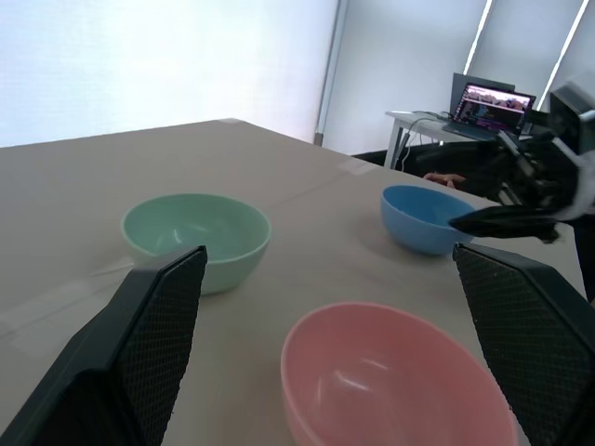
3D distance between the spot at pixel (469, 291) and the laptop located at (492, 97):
147.1 centimetres.
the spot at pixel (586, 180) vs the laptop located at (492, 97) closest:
The spot at pixel (586, 180).
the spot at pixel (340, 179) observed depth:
67.0 centimetres.
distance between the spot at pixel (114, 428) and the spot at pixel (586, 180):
31.7 centimetres.
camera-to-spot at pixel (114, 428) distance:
6.0 centimetres.
